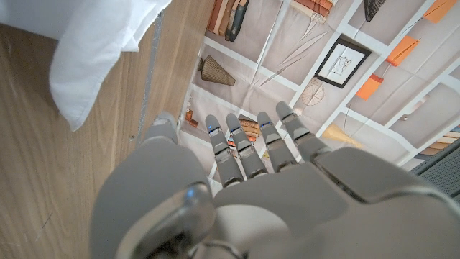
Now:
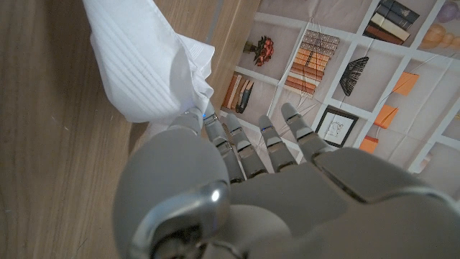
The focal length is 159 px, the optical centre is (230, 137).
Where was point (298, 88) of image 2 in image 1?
[309, 7]
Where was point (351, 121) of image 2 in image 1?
[362, 56]
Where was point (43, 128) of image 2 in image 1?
out of view
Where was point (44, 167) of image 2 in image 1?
out of view
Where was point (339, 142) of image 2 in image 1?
[341, 82]
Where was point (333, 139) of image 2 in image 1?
[336, 78]
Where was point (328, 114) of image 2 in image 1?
[338, 46]
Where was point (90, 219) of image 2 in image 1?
[47, 196]
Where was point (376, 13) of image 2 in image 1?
out of view
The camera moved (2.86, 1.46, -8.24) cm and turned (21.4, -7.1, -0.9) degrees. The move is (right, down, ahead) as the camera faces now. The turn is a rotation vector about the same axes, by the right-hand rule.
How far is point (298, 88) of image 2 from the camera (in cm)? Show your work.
Match in image 1: (309, 7)
Lens distortion: small, but non-square pixels can throw off triangulation
Depth by eye ~ 55.6 cm
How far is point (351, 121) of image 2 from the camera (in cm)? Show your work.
Match in image 1: (362, 56)
Lens distortion: small, but non-square pixels can throw off triangulation
Depth by eye ~ 51.9 cm
